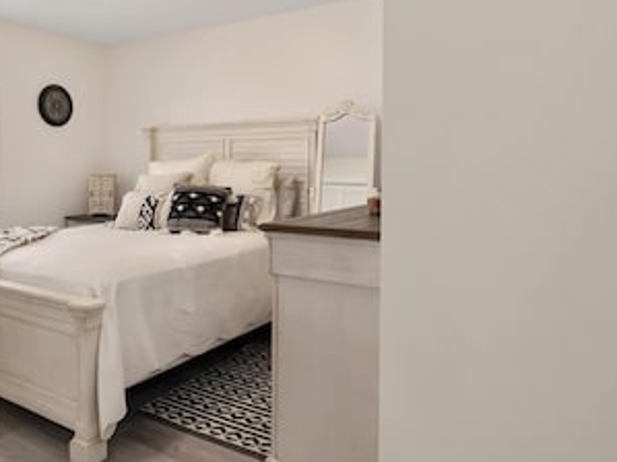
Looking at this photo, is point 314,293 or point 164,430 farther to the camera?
point 164,430

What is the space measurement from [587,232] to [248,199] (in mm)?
2649

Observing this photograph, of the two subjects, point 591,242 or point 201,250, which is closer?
point 591,242

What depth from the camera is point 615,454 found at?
1.21m

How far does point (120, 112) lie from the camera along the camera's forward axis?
457 centimetres

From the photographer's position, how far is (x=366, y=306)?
1.69 m

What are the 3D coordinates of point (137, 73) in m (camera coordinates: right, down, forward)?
(-1.61, -1.48, 4.45)

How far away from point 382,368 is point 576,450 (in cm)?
41

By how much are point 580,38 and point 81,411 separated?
79.4 inches

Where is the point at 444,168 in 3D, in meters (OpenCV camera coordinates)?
(0.30, -0.16, 1.26)

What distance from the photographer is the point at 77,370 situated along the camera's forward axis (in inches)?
78.8

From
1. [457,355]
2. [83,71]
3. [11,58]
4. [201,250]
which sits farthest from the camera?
[83,71]

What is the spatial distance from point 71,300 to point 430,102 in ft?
5.10

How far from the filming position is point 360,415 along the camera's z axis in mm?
1748

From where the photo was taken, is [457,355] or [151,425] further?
[151,425]

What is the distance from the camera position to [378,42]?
11.5 feet

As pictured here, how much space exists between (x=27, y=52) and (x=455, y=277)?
3980 millimetres

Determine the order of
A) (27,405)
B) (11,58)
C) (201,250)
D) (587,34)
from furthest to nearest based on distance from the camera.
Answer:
(11,58) > (201,250) > (27,405) > (587,34)

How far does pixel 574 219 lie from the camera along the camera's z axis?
116 centimetres

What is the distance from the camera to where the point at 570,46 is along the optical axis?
3.68ft

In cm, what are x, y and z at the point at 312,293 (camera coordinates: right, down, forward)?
(-1, 20, 177)

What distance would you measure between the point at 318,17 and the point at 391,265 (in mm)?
2914

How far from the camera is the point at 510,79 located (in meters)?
1.17
